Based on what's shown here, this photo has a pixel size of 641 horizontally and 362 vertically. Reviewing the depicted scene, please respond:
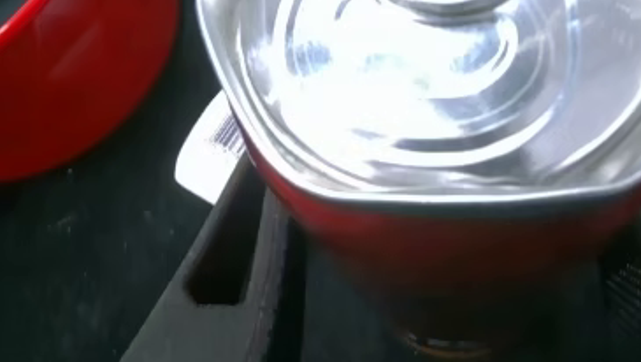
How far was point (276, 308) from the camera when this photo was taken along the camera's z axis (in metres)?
0.09

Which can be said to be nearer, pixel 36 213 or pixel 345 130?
pixel 345 130

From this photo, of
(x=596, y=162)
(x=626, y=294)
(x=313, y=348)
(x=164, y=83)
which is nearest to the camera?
(x=596, y=162)

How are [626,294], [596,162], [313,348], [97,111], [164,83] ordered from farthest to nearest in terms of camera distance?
[164,83], [97,111], [313,348], [626,294], [596,162]

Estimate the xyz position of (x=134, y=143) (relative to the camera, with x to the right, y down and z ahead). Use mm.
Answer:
(-75, -16, 246)

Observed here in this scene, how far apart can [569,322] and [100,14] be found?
7.49 inches

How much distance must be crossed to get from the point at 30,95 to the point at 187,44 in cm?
7.0

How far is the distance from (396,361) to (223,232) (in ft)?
0.34

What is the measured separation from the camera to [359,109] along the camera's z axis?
0.255 feet

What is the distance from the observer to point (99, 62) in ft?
0.72

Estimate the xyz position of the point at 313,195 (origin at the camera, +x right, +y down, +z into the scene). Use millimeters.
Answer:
(-1, 2, 77)

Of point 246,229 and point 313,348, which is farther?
point 313,348

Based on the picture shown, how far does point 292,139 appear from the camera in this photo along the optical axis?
7.8 cm

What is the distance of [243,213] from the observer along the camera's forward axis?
109 mm

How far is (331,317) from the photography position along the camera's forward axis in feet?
0.65

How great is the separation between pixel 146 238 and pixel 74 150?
0.05 metres

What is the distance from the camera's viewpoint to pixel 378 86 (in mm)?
78

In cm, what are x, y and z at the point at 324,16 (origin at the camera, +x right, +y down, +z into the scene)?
(0.1, -2.4, 8.3)

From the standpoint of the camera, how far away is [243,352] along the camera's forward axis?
8.6 centimetres

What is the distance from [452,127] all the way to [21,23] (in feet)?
0.54

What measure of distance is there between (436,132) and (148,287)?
17.3 cm

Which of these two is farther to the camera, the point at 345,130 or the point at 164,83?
the point at 164,83

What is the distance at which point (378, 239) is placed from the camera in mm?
84
